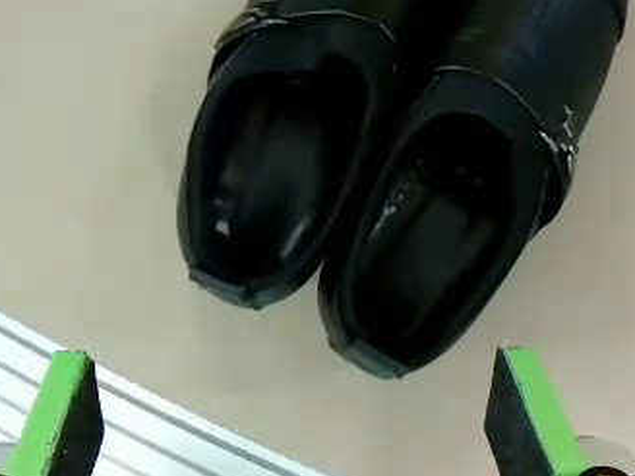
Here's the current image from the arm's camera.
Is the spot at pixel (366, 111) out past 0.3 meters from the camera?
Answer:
No
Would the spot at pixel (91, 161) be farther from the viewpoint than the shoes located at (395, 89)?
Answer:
Yes
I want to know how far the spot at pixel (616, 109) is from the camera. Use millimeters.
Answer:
About 335 millimeters from the camera.
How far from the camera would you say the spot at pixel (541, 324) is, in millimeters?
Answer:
It's roughly 356 millimeters from the lens.
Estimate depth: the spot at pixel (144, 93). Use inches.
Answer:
Maybe 14.0 inches.
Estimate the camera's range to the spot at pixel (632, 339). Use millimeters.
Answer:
352 millimeters from the camera.
